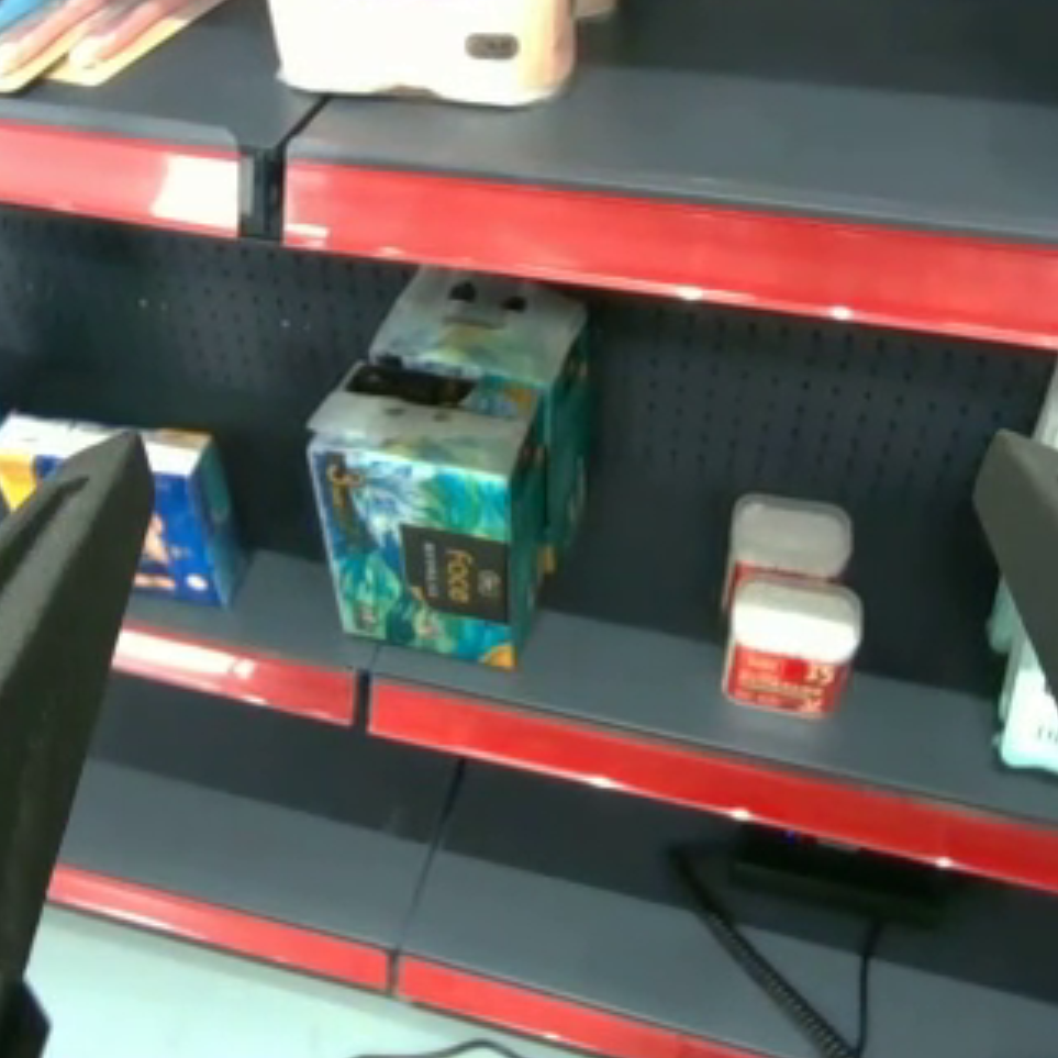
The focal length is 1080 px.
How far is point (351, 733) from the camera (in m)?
1.110
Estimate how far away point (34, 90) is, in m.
0.557
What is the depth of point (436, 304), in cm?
76.4
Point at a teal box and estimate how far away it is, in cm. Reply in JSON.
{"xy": [420, 446], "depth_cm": 65.6}
